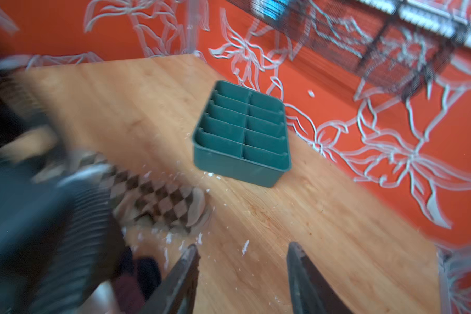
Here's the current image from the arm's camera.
The beige argyle sock seen at 161,195 is to the right of the end effector, true? True or false?
=> False.
Left or right: where is the green tray seen at 237,167 relative to the jaws?
=> Left, I think.
I want to know how far the green tray seen at 237,167 is from the camera. Use inches.
=> 15.9 in, roughly.
